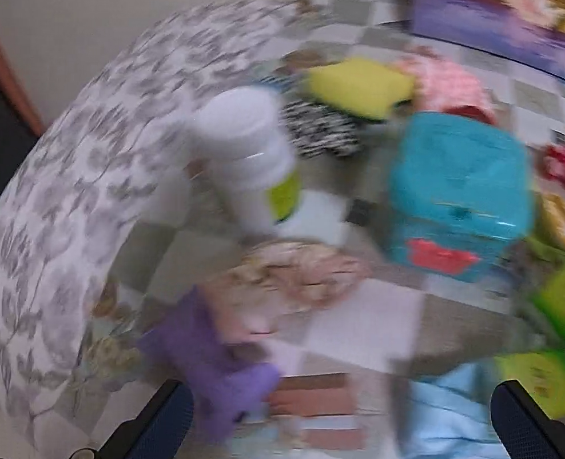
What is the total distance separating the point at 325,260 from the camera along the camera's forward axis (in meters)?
0.218

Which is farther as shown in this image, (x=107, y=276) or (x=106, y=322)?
(x=107, y=276)

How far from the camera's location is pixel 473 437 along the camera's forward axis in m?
0.149

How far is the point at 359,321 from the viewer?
0.725ft

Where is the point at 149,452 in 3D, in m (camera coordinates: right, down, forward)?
(-0.038, 0.056, 0.073)

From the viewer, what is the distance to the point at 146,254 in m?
0.282

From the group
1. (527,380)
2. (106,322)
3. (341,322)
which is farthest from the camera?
(106,322)

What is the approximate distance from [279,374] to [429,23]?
0.455 meters

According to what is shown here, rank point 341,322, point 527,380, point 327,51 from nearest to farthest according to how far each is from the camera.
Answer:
1. point 527,380
2. point 341,322
3. point 327,51

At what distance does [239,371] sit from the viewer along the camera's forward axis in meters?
0.189

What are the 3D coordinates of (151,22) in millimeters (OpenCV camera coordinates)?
(-312, -476, 660)

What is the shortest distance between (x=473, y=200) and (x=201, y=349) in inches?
6.83

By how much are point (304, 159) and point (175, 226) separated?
0.125m

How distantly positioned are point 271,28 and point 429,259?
0.428m

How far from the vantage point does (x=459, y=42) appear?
0.380m

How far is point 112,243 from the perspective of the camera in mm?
298

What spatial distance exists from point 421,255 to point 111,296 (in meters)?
0.243

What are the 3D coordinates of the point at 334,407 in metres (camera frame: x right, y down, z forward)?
(0.030, 0.109, 0.194)

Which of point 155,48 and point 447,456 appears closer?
point 447,456

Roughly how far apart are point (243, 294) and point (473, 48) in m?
0.433

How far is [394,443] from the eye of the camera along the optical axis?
17.5cm

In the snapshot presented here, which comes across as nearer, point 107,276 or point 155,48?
point 107,276

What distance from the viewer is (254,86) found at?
0.382m
